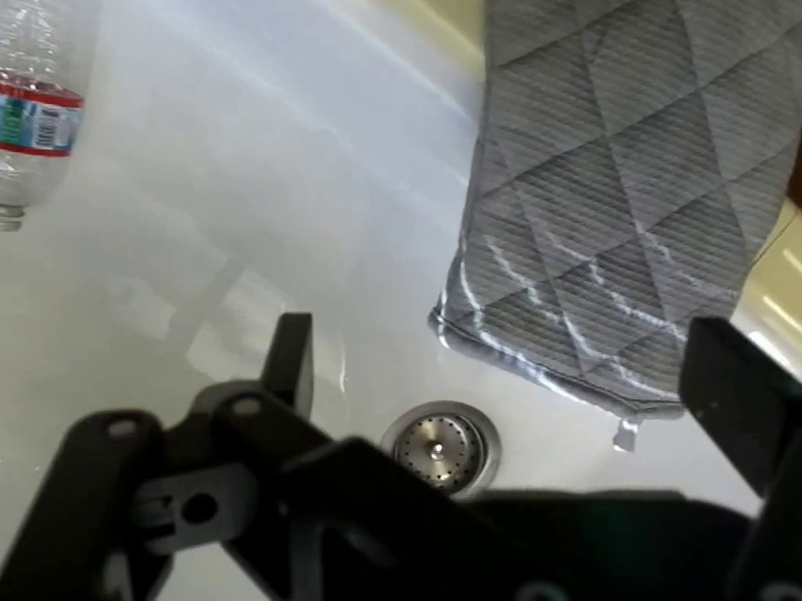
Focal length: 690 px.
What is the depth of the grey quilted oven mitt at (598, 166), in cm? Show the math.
Real size ≈ 15.4 cm
Opposite edges: (474, 150), (785, 192)
Apparent size = √((785 − 474)² + (192 − 150)²) = 314 px
Depth = focal length × real size ÷ apparent size = 690 × 15.4 ÷ 314 = 33.8 cm
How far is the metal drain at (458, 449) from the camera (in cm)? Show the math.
Real size ≈ 10.0 cm
Opposite edges: (406, 412), (494, 475)
Apparent size = √((494 − 406)² + (475 − 412)²) = 108 px
Depth = focal length × real size ÷ apparent size = 690 × 10.0 ÷ 108 = 63.9 cm
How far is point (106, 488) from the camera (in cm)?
9.4
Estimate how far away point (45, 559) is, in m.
0.082
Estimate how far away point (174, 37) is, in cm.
48.4
